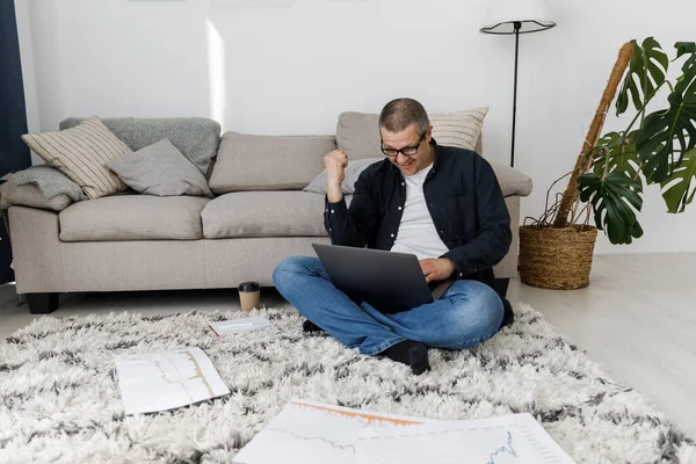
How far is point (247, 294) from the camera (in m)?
2.238
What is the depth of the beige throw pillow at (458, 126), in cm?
275.4
